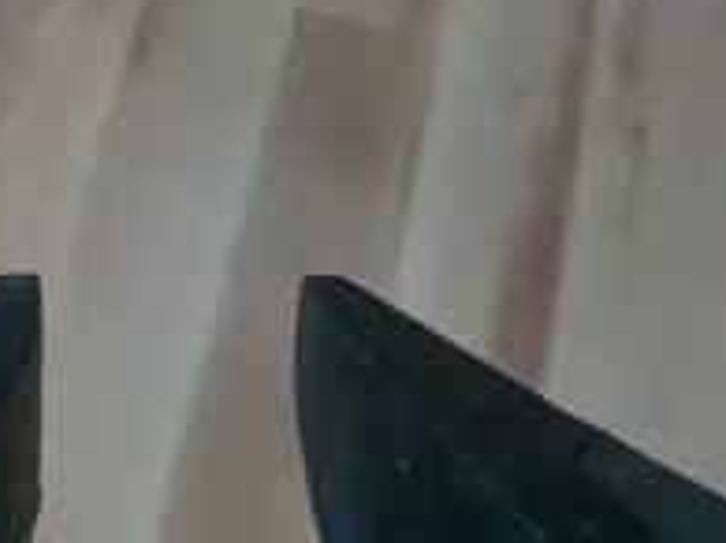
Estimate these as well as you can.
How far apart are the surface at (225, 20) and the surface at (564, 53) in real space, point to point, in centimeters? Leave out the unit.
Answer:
10.1
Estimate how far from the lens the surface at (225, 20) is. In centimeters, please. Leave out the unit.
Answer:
35.2
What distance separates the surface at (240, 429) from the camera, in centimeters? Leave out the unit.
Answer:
32.1
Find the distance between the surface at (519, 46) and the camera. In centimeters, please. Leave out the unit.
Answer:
37.3
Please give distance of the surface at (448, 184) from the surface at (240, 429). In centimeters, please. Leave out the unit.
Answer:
9.2
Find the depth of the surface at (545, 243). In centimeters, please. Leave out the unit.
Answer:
35.7
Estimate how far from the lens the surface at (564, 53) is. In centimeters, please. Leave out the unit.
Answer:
37.5
